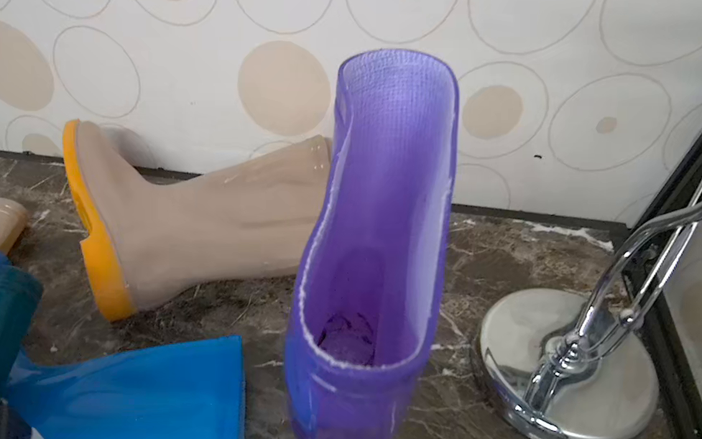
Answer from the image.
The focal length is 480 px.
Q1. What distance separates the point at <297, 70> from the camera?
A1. Approximately 536 mm.

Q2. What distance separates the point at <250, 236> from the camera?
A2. Approximately 464 mm.

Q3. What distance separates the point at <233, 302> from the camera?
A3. Approximately 463 mm.

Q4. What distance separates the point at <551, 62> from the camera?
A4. Approximately 510 mm.

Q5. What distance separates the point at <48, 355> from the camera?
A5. Approximately 402 mm.

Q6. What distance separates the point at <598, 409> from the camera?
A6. Approximately 404 mm.

